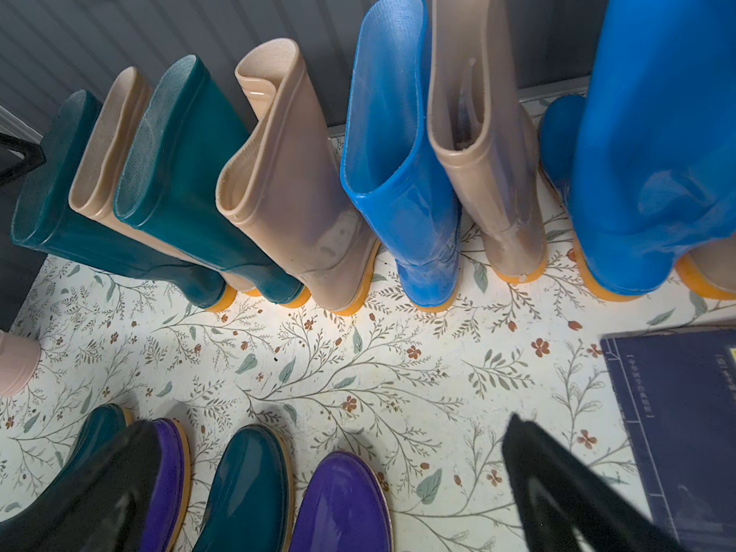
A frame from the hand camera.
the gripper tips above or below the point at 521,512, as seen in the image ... above
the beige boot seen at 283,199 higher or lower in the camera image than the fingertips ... higher
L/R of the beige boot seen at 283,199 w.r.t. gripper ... left
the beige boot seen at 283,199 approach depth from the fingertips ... 0.188 m
